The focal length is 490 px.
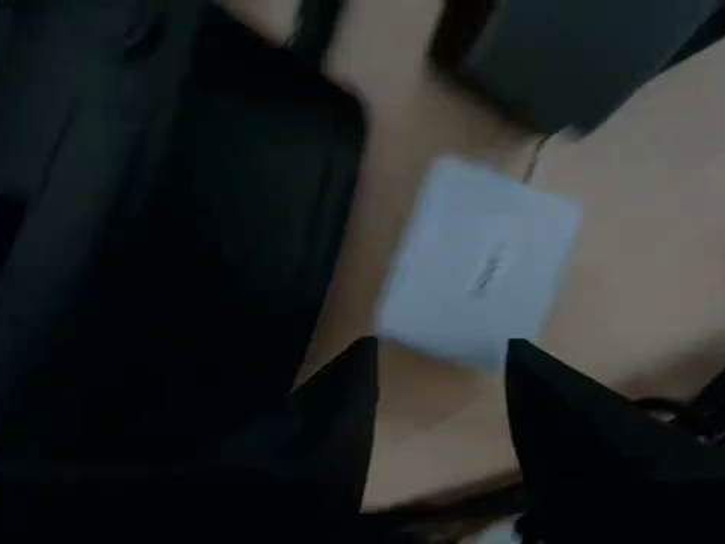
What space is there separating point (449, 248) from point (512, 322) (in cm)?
2.8

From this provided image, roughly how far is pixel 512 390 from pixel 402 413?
0.05 meters

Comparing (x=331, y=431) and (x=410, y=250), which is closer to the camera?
(x=331, y=431)

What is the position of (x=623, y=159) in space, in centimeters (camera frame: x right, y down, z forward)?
(7.7, -3.3, 14.0)

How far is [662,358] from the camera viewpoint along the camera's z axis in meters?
0.14

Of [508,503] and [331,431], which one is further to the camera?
[508,503]

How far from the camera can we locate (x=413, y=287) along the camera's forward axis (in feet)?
0.46

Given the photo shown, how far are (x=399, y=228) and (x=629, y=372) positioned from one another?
0.08 metres

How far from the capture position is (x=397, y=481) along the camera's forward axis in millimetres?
144

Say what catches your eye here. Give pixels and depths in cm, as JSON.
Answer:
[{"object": "small white block", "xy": [481, 265], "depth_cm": 13.8}]

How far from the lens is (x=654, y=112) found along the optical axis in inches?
5.49

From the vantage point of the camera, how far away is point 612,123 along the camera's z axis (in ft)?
0.46

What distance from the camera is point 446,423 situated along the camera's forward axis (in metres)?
0.14

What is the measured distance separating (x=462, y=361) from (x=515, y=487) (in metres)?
0.04

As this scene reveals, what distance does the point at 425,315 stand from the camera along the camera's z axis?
13.8cm

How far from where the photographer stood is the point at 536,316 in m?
0.14

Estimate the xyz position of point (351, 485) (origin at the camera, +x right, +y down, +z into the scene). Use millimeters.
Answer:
(-2, 33, 75)
